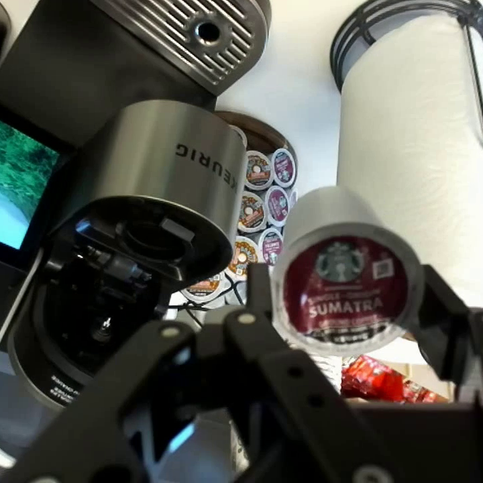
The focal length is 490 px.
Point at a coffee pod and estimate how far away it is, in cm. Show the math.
Position in the image: (347, 279)
Opposite edges: (279, 256), (422, 295)
Apparent size = sqrt((422 - 279)**2 + (295 - 256)**2) = 148 px
Actual size ~ 4.6 cm
Distance from the camera = focal length * actual size / apparent size = 490 * 4.6 / 148 = 15.2 cm
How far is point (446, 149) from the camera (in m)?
0.375
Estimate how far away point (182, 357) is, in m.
0.111
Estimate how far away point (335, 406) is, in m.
0.086
